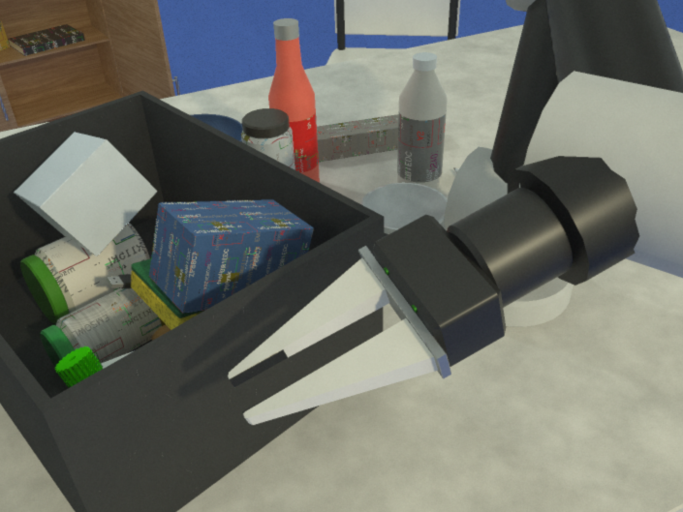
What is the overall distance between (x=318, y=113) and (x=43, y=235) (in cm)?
51.8

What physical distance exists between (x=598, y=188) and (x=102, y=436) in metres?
0.35

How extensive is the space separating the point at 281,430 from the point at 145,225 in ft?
1.28

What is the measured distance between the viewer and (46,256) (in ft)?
2.21

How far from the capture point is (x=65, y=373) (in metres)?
0.49

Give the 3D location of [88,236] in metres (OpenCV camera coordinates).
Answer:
(-0.246, -0.019, 0.643)

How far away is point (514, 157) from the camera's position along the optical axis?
634 mm

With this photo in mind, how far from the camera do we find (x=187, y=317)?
0.56m

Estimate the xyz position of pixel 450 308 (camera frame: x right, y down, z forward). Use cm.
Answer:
(5.8, 2.8, 36.0)

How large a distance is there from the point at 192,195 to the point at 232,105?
40.8 cm

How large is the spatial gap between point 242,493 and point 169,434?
0.10 meters

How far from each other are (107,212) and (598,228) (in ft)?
1.53

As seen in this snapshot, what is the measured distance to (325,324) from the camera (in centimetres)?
39.6

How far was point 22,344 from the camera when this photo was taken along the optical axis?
691 mm

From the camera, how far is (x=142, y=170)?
83.7 cm

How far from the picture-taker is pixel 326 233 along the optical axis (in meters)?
0.62

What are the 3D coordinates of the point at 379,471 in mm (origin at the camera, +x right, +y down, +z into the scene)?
(32, 181, 560)

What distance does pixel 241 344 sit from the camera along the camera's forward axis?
50.3cm
